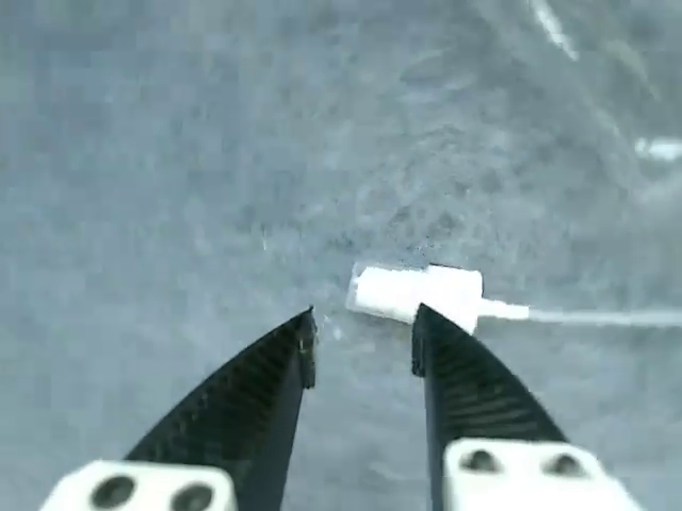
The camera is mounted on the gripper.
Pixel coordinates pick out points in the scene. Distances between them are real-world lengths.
point <351, 372> ↔ point <137, 61> distance - 12.9 cm
point <312, 455>-point <137, 61> closer to camera - Point <137, 61>
point <571, 235> distance to camera - 15.9 cm
point <57, 152> depth (from camera) - 16.7 cm
